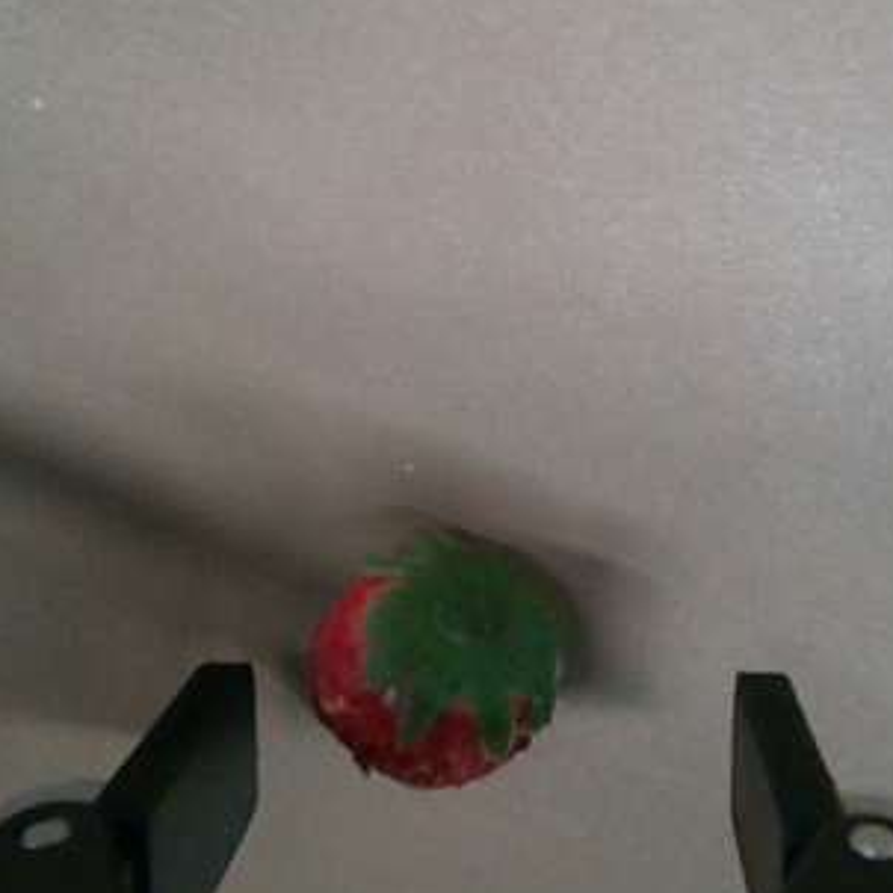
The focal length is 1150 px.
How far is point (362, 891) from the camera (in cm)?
17.2
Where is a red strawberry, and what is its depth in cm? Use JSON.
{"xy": [433, 663], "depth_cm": 14.1}
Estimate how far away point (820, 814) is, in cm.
12.0
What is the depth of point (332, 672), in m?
0.142
